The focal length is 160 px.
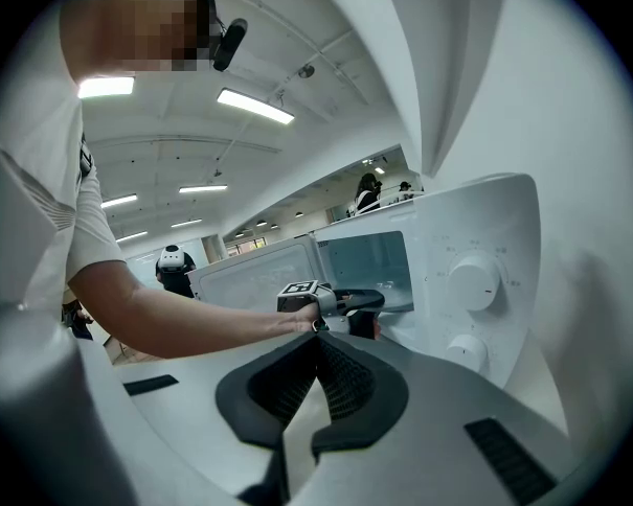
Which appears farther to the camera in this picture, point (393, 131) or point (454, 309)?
point (393, 131)

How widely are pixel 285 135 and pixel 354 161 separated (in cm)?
184.6

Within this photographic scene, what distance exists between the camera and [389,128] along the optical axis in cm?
223.9

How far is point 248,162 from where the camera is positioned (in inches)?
160.15

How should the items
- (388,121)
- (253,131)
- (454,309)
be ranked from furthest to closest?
(253,131)
(388,121)
(454,309)

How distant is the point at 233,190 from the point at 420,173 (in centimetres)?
588.2

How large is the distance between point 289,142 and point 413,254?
4.421 m

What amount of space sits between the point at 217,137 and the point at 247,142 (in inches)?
28.39

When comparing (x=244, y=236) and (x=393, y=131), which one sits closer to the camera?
(x=393, y=131)

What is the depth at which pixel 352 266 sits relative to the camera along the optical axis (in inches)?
19.45

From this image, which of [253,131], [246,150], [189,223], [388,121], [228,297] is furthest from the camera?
[189,223]

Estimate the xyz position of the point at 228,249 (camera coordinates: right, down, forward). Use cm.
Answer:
(-319.7, -13.4, 531.7)

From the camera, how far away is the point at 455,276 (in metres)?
0.116

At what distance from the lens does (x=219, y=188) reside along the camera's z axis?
3.572 metres

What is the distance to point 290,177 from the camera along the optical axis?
153.65 inches

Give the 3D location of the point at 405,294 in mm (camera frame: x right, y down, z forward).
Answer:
(227, 106, 364)

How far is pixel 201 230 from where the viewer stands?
208.27 inches

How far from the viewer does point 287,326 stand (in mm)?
217

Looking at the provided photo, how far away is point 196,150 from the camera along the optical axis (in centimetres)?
269.0

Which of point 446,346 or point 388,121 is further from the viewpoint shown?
point 388,121

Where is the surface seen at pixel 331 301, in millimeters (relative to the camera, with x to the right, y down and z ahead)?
(22, 73, 230)

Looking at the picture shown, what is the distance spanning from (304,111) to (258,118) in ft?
3.006

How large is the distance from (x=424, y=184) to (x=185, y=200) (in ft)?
23.939
